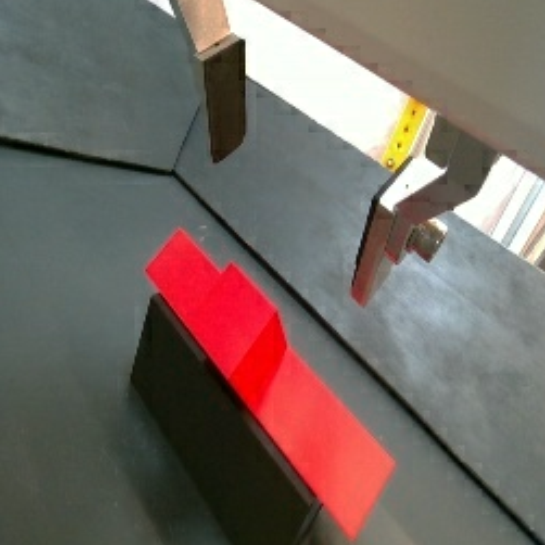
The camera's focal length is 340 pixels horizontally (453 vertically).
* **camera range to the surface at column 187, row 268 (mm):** 202
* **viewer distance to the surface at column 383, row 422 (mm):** 314
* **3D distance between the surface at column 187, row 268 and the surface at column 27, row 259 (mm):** 137
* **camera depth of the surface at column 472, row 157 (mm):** 85
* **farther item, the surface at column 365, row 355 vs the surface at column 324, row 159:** surface at column 324, row 159
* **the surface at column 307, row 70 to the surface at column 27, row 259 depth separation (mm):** 392
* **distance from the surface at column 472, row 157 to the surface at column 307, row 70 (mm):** 611
